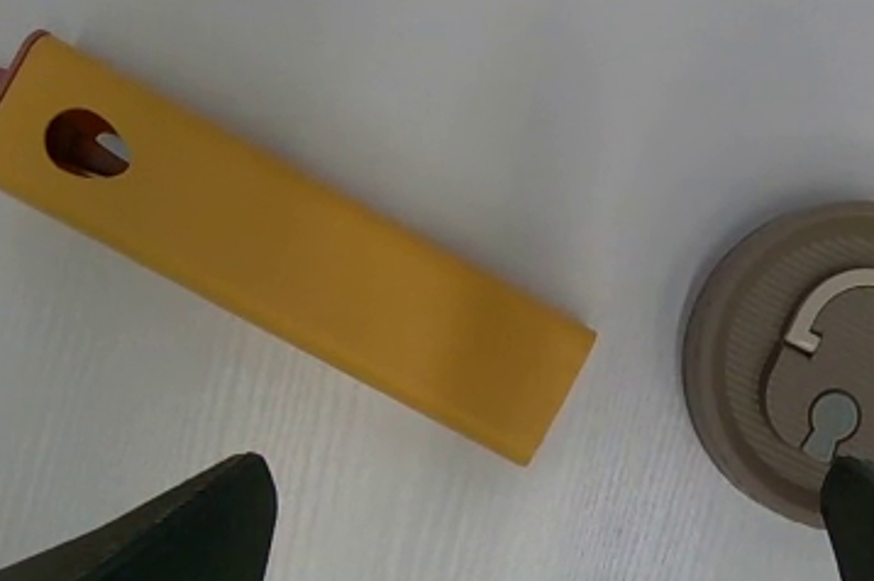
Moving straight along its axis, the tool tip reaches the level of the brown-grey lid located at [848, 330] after five inches.
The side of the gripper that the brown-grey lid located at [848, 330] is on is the right.
